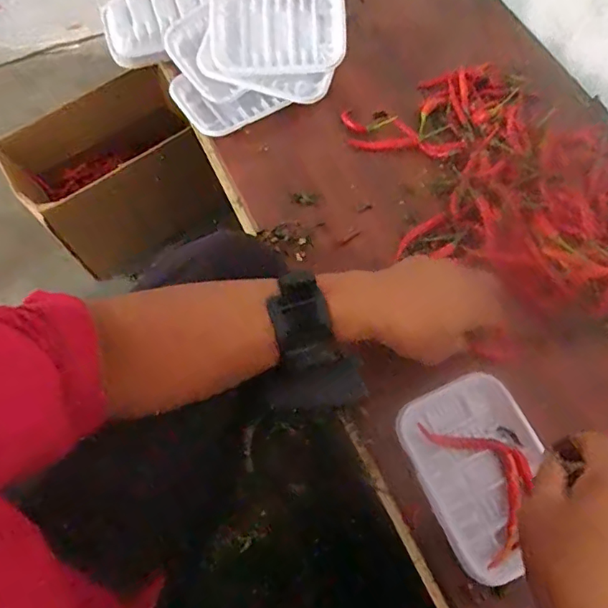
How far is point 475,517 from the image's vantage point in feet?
1.246

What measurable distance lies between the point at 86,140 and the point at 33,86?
39.6cm

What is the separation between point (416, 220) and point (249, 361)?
0.229 m

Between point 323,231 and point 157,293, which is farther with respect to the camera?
point 323,231

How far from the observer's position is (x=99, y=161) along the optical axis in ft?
2.566

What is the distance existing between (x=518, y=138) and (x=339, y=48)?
202 mm

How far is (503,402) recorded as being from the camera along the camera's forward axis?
0.409 metres

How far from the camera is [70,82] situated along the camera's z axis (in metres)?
1.056

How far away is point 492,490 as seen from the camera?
1.259 ft

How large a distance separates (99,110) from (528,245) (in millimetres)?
599

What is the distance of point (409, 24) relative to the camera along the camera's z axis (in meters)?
0.624

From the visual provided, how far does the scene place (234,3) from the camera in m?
0.539

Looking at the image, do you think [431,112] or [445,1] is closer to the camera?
[431,112]

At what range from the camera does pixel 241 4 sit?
1.770 ft

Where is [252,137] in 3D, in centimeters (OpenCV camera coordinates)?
(-5.2, -16.9, 53.3)

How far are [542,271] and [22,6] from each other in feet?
4.045

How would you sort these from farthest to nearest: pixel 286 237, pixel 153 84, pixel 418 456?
pixel 153 84
pixel 286 237
pixel 418 456

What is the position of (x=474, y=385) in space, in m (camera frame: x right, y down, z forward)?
(0.136, 0.065, 0.412)

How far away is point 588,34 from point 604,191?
19.1cm

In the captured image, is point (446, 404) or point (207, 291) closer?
point (207, 291)

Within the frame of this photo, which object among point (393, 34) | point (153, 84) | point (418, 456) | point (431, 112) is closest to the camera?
point (418, 456)

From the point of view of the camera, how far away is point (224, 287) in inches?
14.17

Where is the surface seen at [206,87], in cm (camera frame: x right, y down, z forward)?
(-9.9, -22.1, 54.1)
